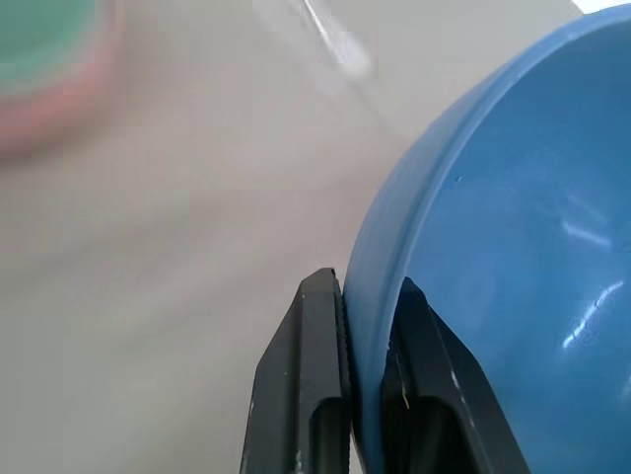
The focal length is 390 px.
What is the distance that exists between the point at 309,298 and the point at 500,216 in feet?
0.29

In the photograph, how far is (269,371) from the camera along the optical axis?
6.2 centimetres

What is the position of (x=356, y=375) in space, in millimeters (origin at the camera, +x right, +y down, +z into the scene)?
(8, 24, 66)

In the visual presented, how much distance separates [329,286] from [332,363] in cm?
1.9

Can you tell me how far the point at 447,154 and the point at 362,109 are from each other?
0.912 ft

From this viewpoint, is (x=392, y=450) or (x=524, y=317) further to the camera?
(x=524, y=317)

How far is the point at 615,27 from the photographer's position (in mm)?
70

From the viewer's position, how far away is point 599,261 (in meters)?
0.15

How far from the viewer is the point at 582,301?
0.482 feet

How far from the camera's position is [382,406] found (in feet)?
0.21

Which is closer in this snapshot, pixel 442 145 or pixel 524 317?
pixel 442 145

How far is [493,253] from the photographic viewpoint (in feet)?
0.44

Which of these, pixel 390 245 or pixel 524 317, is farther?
pixel 524 317

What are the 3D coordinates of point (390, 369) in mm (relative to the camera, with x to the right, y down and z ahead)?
(13, 22, 64)

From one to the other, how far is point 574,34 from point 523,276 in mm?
94

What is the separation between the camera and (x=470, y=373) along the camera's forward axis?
2.39 inches

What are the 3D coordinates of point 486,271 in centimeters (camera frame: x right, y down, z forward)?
(6.1, 1.2, 13.5)

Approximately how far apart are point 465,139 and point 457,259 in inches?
2.99

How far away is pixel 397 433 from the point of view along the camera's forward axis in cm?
6.1

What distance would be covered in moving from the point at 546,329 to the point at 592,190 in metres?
0.05

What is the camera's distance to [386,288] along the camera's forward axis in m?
0.06
